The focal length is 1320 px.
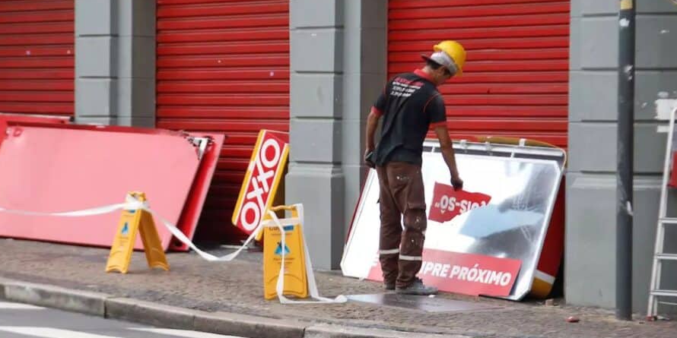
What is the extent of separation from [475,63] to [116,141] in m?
4.49

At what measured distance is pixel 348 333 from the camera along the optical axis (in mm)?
9519

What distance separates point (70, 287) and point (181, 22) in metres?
4.94

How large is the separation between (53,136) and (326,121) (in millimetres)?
3821

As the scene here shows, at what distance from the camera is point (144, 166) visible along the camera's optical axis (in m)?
14.7

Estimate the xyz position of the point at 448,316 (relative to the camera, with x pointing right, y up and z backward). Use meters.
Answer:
(0.86, -1.15, -10.24)

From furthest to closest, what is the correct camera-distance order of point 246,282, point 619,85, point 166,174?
point 166,174
point 246,282
point 619,85

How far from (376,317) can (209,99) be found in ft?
19.3

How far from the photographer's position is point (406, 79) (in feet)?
37.1

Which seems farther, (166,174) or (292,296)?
(166,174)

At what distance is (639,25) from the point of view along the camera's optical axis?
10660 mm

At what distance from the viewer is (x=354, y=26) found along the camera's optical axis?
43.3ft

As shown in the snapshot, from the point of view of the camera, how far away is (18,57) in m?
17.0

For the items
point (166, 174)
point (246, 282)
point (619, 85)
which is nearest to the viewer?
point (619, 85)

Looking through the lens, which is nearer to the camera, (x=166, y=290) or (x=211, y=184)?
(x=166, y=290)

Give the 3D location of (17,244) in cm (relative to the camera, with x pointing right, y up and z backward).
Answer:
(-360, -84, -1476)

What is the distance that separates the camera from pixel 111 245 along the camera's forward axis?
47.3 feet

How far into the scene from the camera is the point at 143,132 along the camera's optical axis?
14955 mm

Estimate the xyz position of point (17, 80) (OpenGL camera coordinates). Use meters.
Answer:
(-4.14, 1.15, -17.02)

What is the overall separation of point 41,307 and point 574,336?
4.63 m

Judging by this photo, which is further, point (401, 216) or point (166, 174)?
point (166, 174)

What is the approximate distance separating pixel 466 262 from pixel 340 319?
2.15 meters

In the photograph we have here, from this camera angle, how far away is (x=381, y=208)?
38.2ft
